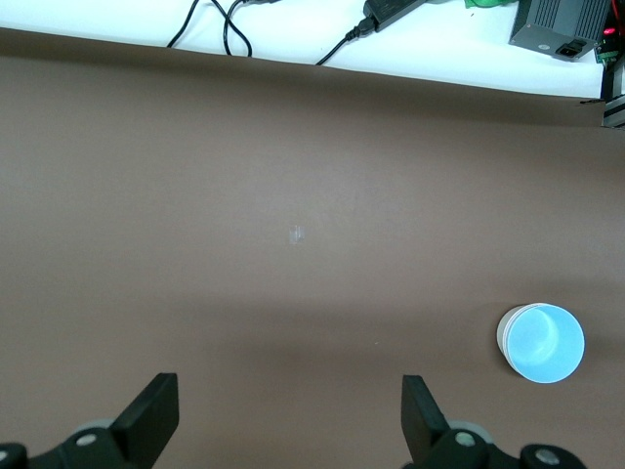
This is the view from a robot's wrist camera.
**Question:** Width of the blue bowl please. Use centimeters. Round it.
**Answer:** 13 cm

